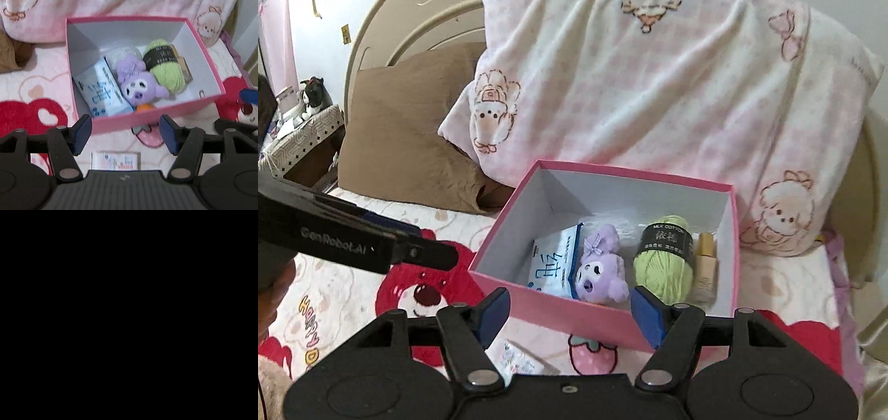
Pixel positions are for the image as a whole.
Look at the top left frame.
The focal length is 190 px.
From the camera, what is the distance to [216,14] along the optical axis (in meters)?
0.433

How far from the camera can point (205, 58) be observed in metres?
0.382

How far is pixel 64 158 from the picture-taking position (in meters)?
0.071

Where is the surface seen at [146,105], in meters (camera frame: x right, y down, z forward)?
(0.033, 0.000, 0.368)

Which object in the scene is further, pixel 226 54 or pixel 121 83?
pixel 226 54

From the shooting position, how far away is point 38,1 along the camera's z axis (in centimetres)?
28.1

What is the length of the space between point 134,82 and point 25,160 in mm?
302

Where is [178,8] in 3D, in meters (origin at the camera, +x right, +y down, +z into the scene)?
(0.120, -0.226, 0.400)

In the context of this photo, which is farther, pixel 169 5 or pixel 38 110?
pixel 169 5

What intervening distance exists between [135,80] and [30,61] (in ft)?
0.787

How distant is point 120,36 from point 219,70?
0.991 feet

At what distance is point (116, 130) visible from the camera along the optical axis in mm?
367

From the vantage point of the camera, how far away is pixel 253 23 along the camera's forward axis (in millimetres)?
809

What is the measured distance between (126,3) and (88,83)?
19.1cm

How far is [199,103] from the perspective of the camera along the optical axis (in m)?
0.347

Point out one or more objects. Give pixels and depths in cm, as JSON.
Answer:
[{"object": "small white packet", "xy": [115, 161], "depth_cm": 33.4}, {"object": "bed sheet", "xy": [2, 95], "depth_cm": 33.2}]

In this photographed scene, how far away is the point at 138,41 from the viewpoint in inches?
17.45
